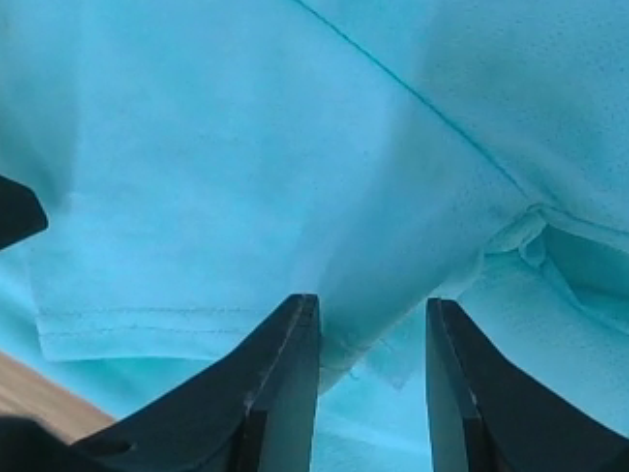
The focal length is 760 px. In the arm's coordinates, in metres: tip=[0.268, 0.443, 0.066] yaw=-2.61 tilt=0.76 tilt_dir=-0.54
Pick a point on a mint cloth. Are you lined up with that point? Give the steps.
Mint cloth: pixel (573, 18)
Spot straight below the gripper: (415, 284)
Error right in the picture ~ 0.031 m
Error up in the picture ~ 0.058 m
Picture right, in the arm's axes = (cos(yaw), sin(yaw)) = (cos(-2.61), sin(-2.61)) = (-0.862, -0.507)
Picture up, in the arm's axes = (-sin(yaw), cos(yaw)) = (0.507, -0.862)
Move = error right * picture right + error up * picture up = 0.031 * (-0.862, -0.507) + 0.058 * (0.507, -0.862) = (0.003, -0.066) m
New position = tip + move = (0.268, 0.443) + (0.003, -0.066) = (0.271, 0.377) m
Distance to move = sqrt(0.003**2 + (-0.066)**2) = 0.066 m
Lined up (within 0.02 m)? 0.066 >= 0.02, so no
